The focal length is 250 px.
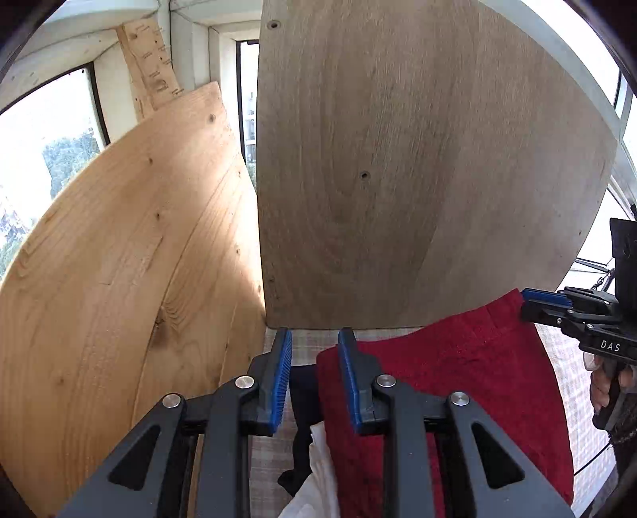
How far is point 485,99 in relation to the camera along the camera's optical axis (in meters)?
0.132

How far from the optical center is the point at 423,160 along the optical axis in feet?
0.573

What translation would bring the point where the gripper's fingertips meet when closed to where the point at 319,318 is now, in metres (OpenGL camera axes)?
(0.005, -0.025, -0.161)

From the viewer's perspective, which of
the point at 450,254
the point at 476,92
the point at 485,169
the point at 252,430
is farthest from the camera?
the point at 450,254

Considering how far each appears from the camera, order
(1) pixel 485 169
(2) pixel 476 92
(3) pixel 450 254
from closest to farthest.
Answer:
(2) pixel 476 92 → (1) pixel 485 169 → (3) pixel 450 254

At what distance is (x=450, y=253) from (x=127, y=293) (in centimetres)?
28.6

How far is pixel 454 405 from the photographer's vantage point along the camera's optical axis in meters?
0.060

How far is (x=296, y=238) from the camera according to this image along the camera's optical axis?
219 mm

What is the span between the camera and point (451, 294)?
0.281 meters

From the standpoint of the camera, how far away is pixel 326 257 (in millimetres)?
234

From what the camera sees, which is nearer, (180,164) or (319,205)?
(180,164)

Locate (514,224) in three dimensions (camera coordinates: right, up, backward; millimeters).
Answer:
(233, 53, -214)

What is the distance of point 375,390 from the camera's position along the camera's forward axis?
0.239 feet

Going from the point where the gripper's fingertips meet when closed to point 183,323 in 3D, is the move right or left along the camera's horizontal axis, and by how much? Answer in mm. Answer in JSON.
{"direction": "left", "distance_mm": 96}

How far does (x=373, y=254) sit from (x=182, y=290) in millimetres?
173

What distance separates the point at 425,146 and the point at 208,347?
24.5 cm

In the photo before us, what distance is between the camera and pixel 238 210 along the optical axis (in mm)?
259

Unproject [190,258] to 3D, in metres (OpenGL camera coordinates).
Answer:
(-0.098, 0.009, -0.175)

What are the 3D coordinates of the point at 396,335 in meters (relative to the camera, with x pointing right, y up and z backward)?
(0.110, -0.090, -0.312)

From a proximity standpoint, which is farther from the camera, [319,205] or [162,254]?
[319,205]

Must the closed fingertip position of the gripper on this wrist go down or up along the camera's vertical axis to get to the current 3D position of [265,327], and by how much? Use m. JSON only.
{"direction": "down", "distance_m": 0.040}

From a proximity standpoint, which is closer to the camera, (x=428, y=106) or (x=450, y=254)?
(x=428, y=106)

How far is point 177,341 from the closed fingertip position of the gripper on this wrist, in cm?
10.0

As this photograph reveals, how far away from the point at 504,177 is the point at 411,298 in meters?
0.178

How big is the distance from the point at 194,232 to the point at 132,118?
0.345ft

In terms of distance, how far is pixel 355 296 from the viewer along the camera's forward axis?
0.271m

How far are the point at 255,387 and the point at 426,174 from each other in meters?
0.198
